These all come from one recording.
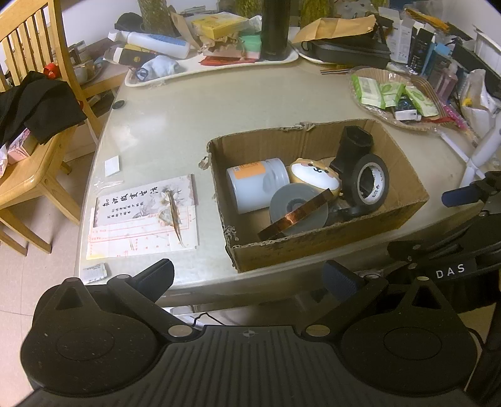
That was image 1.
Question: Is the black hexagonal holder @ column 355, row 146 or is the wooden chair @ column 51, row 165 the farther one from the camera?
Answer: wooden chair

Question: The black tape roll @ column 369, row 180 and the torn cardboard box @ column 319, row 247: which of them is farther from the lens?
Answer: black tape roll

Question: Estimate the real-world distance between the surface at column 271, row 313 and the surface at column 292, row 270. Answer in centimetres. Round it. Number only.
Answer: 33

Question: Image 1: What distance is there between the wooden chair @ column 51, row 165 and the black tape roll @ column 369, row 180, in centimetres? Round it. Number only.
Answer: 68

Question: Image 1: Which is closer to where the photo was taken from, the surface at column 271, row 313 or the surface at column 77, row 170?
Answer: surface at column 271, row 313

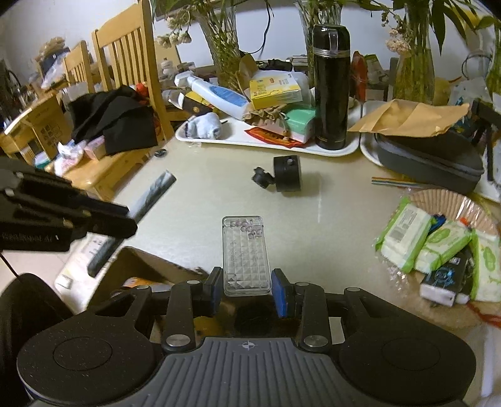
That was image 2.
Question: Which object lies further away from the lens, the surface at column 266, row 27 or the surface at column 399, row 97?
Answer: surface at column 266, row 27

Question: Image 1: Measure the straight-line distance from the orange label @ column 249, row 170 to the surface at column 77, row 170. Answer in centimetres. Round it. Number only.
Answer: 109

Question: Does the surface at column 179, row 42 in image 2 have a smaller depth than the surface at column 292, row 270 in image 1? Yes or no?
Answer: No.

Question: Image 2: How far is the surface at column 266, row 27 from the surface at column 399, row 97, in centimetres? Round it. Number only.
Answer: 78

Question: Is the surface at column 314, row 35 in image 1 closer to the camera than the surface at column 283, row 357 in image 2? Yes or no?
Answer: No.

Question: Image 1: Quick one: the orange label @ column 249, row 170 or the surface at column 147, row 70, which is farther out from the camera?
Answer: surface at column 147, row 70

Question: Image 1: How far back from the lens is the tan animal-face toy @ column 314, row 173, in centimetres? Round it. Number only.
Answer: 26

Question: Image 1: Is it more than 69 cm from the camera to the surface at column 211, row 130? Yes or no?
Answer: No.

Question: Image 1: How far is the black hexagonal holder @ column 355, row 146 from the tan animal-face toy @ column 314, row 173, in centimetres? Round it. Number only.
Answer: 6

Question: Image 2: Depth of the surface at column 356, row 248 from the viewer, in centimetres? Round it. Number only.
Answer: 29

